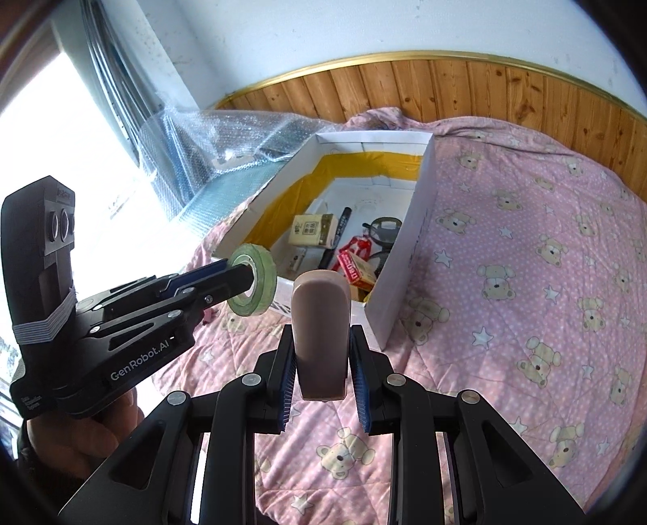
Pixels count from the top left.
Length of the straight line joining the green tape roll at pixel (259, 280) and the pale pink roll at pixel (320, 334)?
1: 7.9 centimeters
2: 12.6 centimeters
1
From where the camera stands, is the pale pink roll at pixel (320, 334) or the green tape roll at pixel (259, 280) closer?
1: the pale pink roll
2: the green tape roll
1
Looking at this photo, what's the depth of the surface at (486, 345)?
1: 10.2 centimeters
2: 6.7 centimeters
3: 15.6 centimeters
4: 23.9 centimeters
4
Which is closer to the camera if you compare the surface at (305, 196) and the surface at (504, 305)?
1: the surface at (504, 305)
2: the surface at (305, 196)
1
Tell me by how much the surface at (501, 207) is farther from the camera than the surface at (265, 385).
1: 26.4 centimeters
2: 41.9 centimeters
3: 66.4 centimeters
4: 16.7 centimeters
1
how far between the surface at (504, 305) and the surface at (509, 118)
1: 69.1 centimeters
2: 104.5 centimeters
3: 45.6 centimeters
4: 158.2 centimeters
3
How far does the camera sit from the surface at (509, 118)?
1: 18.2 centimeters
2: 37.3 centimeters
3: 8.9 centimeters
4: 4.4 centimeters
2
